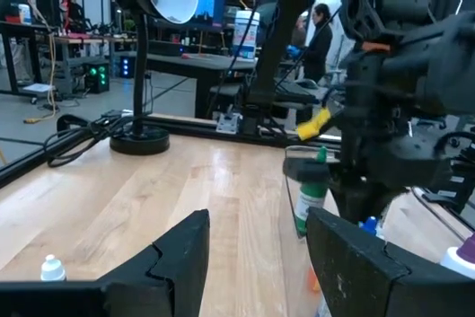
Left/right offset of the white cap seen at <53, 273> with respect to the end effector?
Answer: Looks like 0.16m to the left.
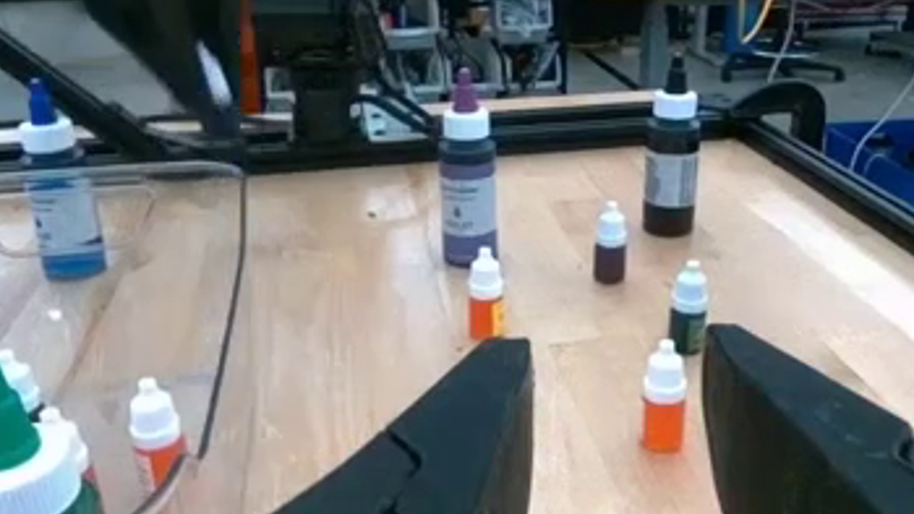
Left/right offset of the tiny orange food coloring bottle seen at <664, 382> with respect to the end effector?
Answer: Looks like 0.04m to the right.
